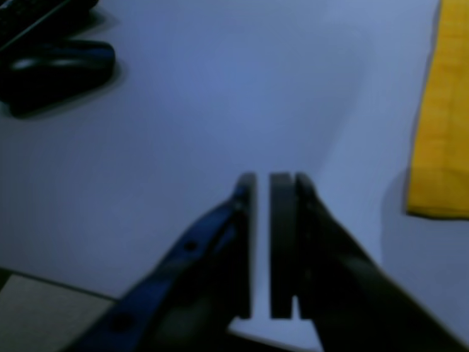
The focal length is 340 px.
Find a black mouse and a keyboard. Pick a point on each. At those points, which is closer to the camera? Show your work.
Black mouse: pixel (50, 72), depth ≈ 30.7 cm
Keyboard: pixel (23, 5), depth ≈ 39.1 cm
Comparison: 30.7 < 39.1
Closer: black mouse
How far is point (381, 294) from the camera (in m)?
0.07
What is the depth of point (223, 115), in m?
0.27
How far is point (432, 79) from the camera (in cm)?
25.7
